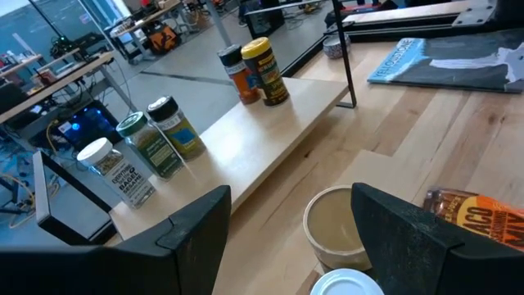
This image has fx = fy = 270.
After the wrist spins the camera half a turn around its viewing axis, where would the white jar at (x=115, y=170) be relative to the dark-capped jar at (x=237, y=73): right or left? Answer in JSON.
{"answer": "right"}
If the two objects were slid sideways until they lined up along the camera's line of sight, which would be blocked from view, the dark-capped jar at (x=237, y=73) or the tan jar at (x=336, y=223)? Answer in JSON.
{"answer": "the dark-capped jar"}
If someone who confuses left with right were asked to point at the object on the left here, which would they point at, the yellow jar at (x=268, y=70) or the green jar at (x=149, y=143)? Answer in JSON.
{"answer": "the yellow jar"}
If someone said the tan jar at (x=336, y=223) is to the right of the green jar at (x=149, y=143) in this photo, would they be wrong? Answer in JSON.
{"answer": "no"}
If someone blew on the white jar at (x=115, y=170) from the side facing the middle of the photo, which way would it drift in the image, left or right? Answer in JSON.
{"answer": "left"}
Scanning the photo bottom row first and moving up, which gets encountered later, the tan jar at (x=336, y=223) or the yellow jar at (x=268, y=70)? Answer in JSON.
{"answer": "the yellow jar"}
